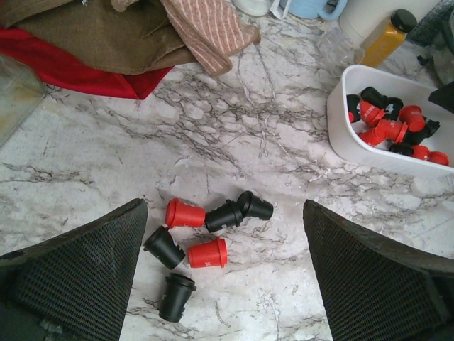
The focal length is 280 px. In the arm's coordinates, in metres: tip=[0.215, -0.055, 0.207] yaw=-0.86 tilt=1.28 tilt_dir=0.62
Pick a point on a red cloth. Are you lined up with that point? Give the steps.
Red cloth: pixel (55, 67)
Where the gripper would land if lowered straight down: (178, 247)
Error right in the picture ≈ -0.171 m
Error up in the picture ≈ 0.218 m
Picture right, in the arm's axes = (cos(yaw), sin(yaw)) = (cos(-0.86), sin(-0.86)) = (0.652, -0.758)
Picture up, in the arm's axes = (-sin(yaw), cos(yaw)) = (0.758, 0.652)
Move = error right × picture right + error up × picture up = -0.171 × (0.652, -0.758) + 0.218 × (0.758, 0.652) = (0.054, 0.272) m
New position = tip + move = (0.215, -0.055) + (0.054, 0.272) = (0.269, 0.217) m
Length of the move = √(0.054² + 0.272²) = 0.277 m
Lined up (within 0.02 m)? 0.277 ≥ 0.02, so no
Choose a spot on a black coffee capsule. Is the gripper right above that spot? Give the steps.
Black coffee capsule: pixel (161, 245)
Where the gripper would land if lowered straight down: (178, 247)
Error right in the picture ≈ -0.019 m
Error up in the picture ≈ 0.001 m
Picture right, in the arm's axes = (cos(yaw), sin(yaw)) = (cos(-0.86), sin(-0.86)) = (0.652, -0.758)
Picture up, in the arm's axes = (-sin(yaw), cos(yaw)) = (0.758, 0.652)
Move = error right × picture right + error up × picture up = -0.019 × (0.652, -0.758) + 0.001 × (0.758, 0.652) = (-0.012, 0.015) m
New position = tip + move = (0.215, -0.055) + (-0.012, 0.015) = (0.203, -0.040) m
Length of the move = √((-0.012)² + 0.015²) = 0.019 m
Lined up (within 0.02 m)? 0.019 < 0.02, so yes
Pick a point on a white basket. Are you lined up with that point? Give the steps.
White basket: pixel (358, 77)
Where the gripper would land if lowered straight down: (178, 247)
Error right in the picture ≈ 0.285 m
Error up in the picture ≈ 0.285 m
Picture right, in the arm's axes = (cos(yaw), sin(yaw)) = (cos(-0.86), sin(-0.86)) = (0.652, -0.758)
Picture up, in the arm's axes = (-sin(yaw), cos(yaw)) = (0.758, 0.652)
Move = error right × picture right + error up × picture up = 0.285 × (0.652, -0.758) + 0.285 × (0.758, 0.652) = (0.402, -0.030) m
New position = tip + move = (0.215, -0.055) + (0.402, -0.030) = (0.617, -0.085) m
Length of the move = √(0.402² + (-0.030)²) = 0.403 m
Lined up (within 0.02 m)? 0.403 ≥ 0.02, so no
